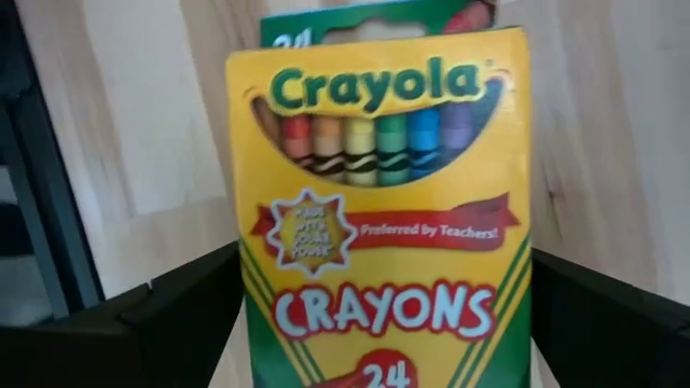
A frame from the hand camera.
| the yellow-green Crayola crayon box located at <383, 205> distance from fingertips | 36 millimeters |
